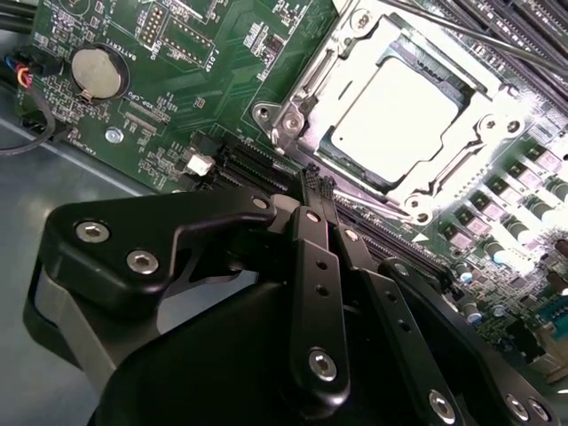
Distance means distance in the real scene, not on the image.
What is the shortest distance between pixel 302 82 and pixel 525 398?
12.3 cm

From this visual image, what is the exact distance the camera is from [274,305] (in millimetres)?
85

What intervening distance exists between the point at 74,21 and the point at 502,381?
187 mm

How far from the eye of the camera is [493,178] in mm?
166

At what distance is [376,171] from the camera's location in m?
0.157

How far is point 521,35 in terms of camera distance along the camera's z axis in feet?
0.439

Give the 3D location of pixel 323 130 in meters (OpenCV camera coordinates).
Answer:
(0.017, -0.034, 0.149)

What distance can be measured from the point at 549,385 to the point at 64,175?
0.274 m

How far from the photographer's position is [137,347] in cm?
6.8

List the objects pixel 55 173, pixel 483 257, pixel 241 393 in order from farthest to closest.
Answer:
pixel 483 257
pixel 55 173
pixel 241 393

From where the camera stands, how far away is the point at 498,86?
5.65 inches

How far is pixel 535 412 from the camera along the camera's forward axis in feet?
0.255

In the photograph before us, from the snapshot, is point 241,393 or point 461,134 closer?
point 241,393

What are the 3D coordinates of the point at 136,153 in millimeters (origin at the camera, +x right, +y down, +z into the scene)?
(-69, -27, 166)

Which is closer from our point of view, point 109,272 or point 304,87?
point 109,272

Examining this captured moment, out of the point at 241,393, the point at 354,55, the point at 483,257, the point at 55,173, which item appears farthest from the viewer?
the point at 483,257

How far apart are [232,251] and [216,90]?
0.076 metres

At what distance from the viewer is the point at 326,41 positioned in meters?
0.135

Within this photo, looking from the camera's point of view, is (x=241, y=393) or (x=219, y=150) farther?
(x=219, y=150)

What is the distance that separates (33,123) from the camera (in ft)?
0.497

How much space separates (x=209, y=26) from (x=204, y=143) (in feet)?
0.150

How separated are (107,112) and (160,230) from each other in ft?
0.331

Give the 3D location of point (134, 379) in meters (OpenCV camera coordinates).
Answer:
(-0.024, 0.027, 0.056)
